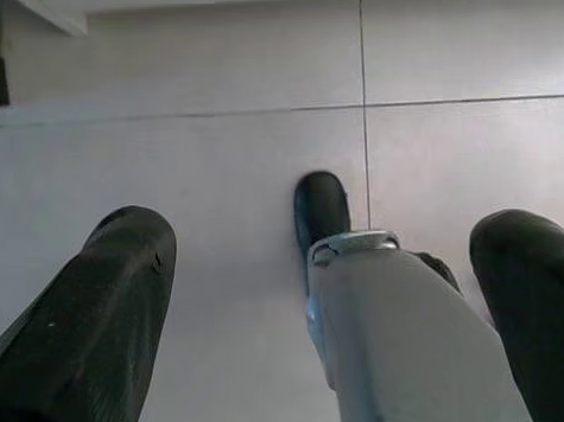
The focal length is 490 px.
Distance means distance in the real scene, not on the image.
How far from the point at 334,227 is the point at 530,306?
497 mm

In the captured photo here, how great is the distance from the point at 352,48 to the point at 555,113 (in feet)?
0.895

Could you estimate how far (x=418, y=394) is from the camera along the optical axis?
0.138 meters

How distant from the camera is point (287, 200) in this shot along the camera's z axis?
1.988 feet

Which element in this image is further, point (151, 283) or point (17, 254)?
point (17, 254)

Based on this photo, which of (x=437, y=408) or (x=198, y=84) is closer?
(x=437, y=408)

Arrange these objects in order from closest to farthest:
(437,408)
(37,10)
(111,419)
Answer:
1. (111,419)
2. (437,408)
3. (37,10)

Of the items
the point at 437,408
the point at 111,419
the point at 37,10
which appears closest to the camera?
the point at 111,419

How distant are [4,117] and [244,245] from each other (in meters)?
0.340

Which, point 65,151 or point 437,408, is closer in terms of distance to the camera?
point 437,408

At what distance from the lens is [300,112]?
612 millimetres

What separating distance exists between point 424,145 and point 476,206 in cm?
10.3

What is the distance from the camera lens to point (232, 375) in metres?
0.630

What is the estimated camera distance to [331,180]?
594 millimetres

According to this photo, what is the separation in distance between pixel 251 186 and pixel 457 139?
0.268 meters

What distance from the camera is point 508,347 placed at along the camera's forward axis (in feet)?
0.304

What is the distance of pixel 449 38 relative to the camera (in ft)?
1.955

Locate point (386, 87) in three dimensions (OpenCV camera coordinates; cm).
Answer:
(13.2, -15.7, 60.8)

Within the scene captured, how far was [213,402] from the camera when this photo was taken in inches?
24.96

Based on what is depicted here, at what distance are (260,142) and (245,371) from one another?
0.971 ft

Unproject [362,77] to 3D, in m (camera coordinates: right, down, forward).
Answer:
(0.102, -0.168, 0.606)

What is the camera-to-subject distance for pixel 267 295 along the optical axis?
2.023 ft

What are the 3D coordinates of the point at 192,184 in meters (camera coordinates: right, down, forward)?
(-0.111, -0.033, 0.607)
